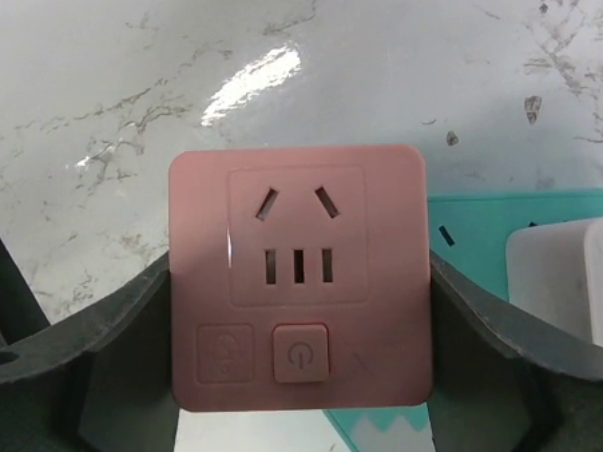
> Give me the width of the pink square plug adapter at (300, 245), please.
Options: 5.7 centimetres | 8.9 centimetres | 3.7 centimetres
5.7 centimetres
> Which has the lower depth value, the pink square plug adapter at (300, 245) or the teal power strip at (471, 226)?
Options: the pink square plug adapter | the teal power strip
the pink square plug adapter
